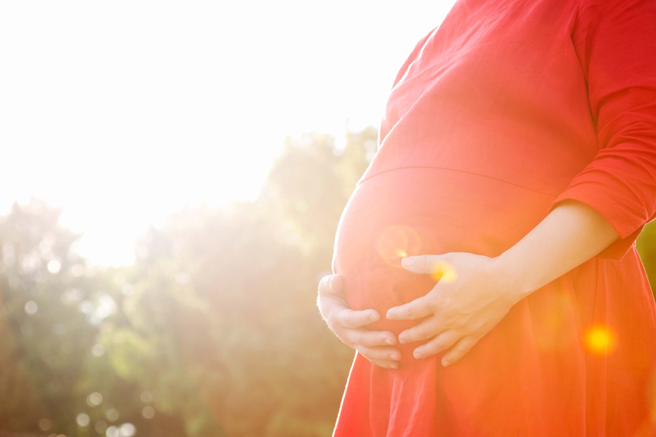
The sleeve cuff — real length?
Approximately 12.0 centimetres.
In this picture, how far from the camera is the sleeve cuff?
Approximately 80.8 centimetres.
